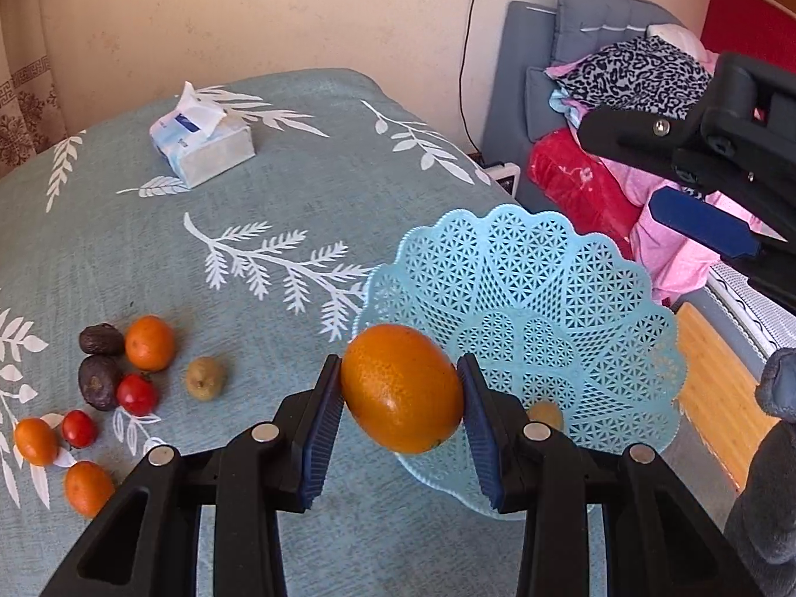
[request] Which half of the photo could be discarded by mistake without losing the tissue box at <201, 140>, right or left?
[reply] right
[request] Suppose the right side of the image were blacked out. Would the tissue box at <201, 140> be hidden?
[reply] no
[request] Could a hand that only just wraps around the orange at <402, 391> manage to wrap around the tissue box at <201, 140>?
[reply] no
